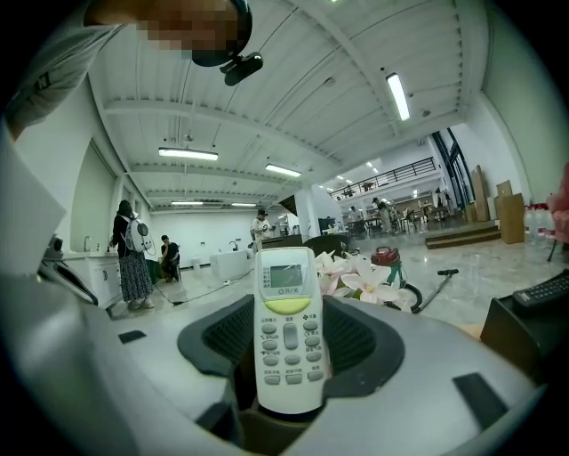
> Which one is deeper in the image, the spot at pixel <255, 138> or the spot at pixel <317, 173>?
The spot at pixel <317, 173> is farther.
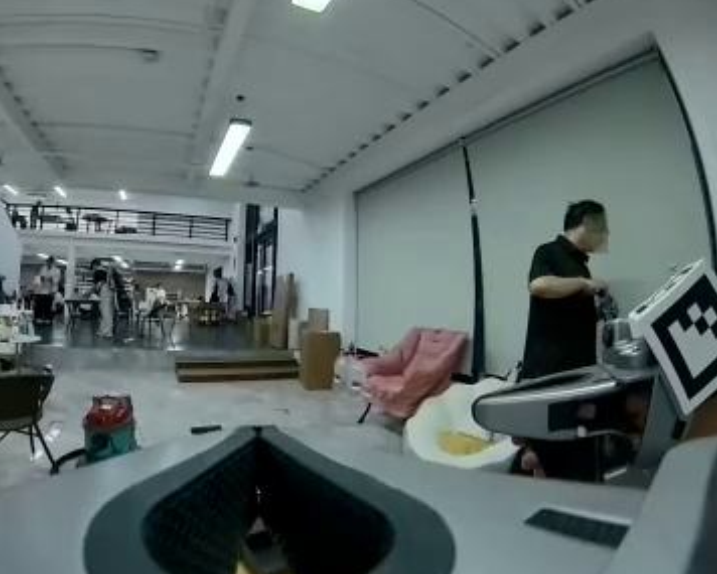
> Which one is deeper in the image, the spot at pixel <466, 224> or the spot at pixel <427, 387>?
The spot at pixel <466, 224> is farther.
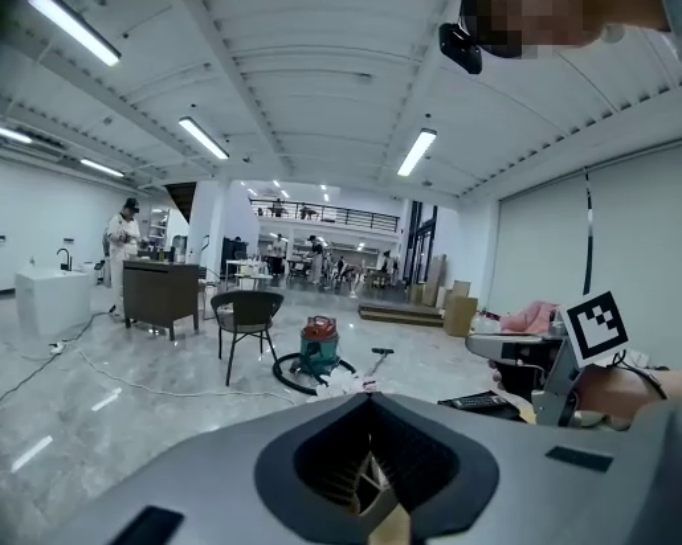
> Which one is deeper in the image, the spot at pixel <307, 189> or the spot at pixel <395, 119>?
The spot at pixel <307, 189> is farther.
